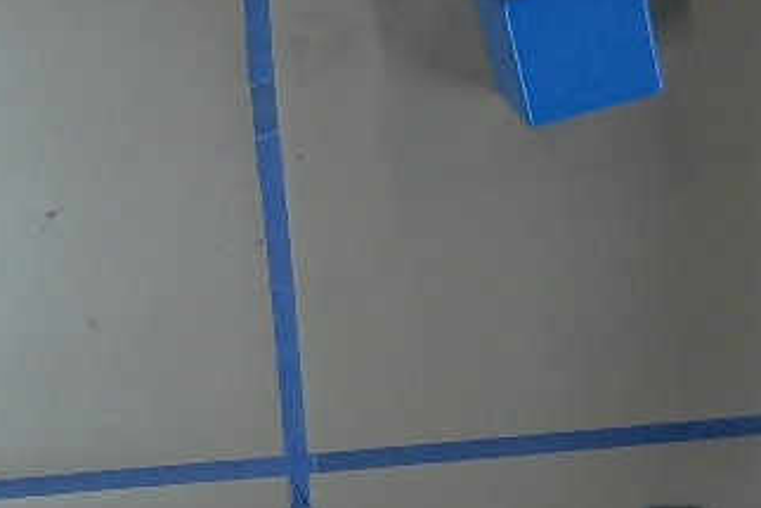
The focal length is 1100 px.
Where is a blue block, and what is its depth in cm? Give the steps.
Location: (568, 34)
Edges: (487, 55), (651, 12)
Span in the image = √((651 - 487)² + (55 - 12)²) = 170 px
Real span ≈ 6.1 cm
Depth = focal length · real span / span in the image = 1100 · 6.1 / 170 = 39.5 cm
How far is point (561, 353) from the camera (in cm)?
47.4
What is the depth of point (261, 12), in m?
0.43
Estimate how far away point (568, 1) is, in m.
0.38
